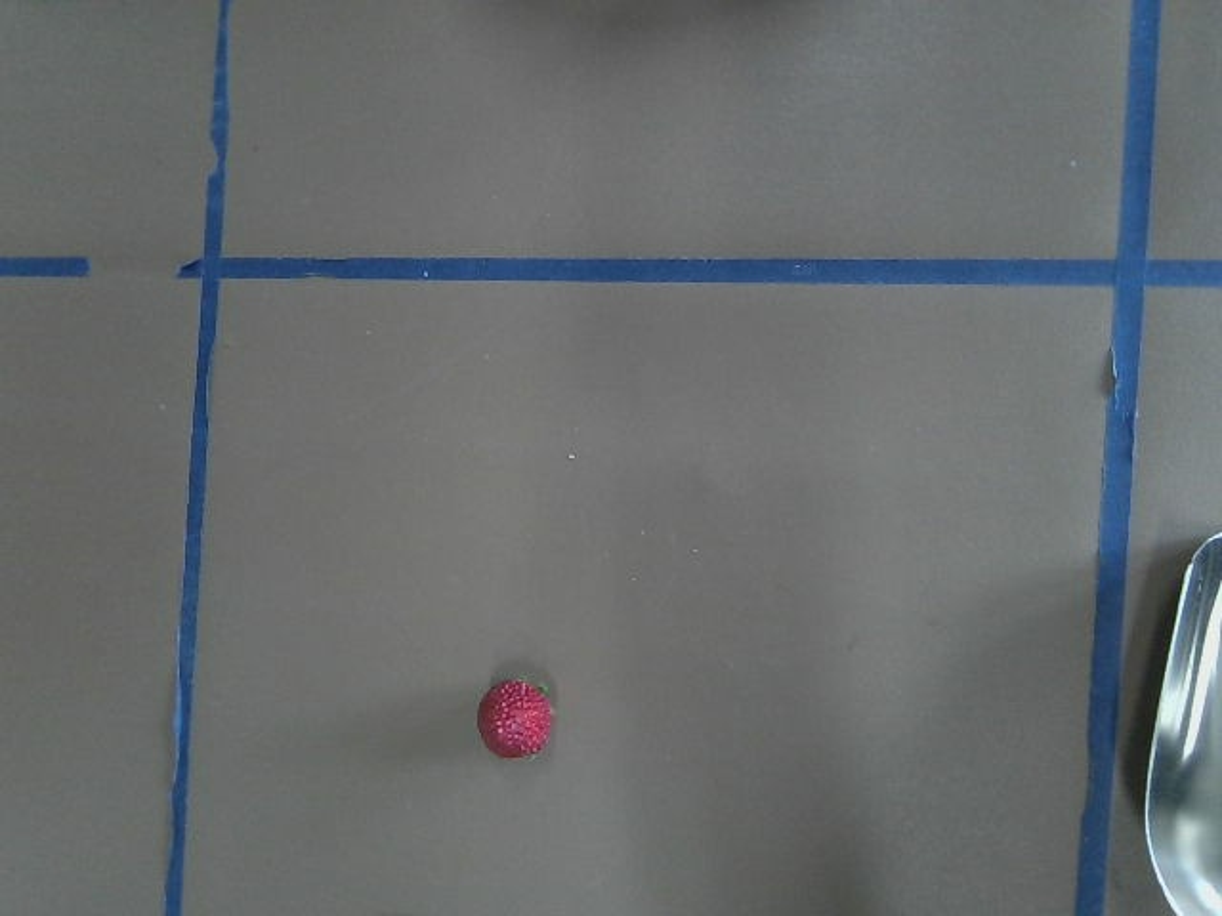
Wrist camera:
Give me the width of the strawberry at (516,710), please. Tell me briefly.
Around 3.0 centimeters across.
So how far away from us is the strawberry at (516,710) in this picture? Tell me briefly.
About 36.6 centimeters from the camera.
